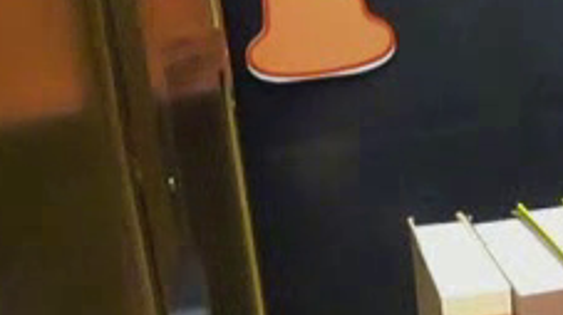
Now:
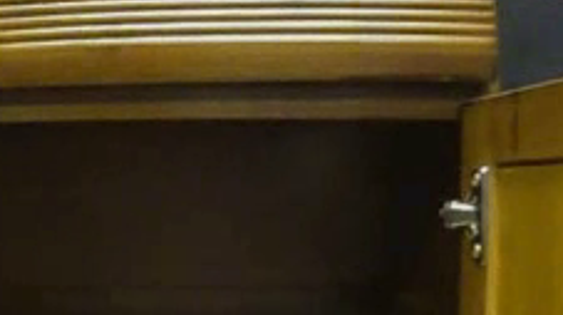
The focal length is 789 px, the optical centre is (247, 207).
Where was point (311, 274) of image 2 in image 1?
hidden
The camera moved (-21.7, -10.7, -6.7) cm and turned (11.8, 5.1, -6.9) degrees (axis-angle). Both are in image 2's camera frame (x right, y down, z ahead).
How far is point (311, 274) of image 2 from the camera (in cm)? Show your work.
Match in image 1: hidden, so can't triangulate
Depth ≈ 80.8 cm
